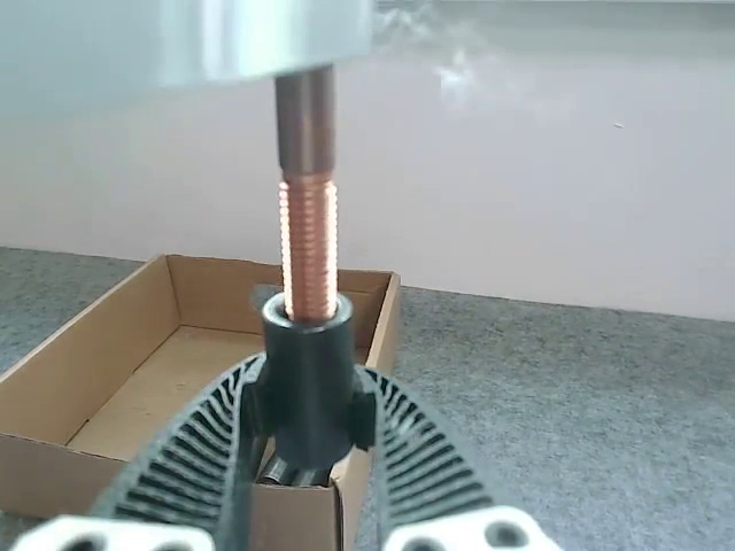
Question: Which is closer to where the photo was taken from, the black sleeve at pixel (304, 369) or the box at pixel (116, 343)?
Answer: the black sleeve

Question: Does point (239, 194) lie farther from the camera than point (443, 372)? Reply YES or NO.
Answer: YES

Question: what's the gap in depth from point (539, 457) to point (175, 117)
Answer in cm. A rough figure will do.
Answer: 16 centimeters

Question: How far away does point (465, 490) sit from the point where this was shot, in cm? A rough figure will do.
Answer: 8 centimeters

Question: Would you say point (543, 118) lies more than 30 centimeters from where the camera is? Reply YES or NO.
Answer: YES

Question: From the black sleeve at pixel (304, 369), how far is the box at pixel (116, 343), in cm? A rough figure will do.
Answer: 31 centimeters

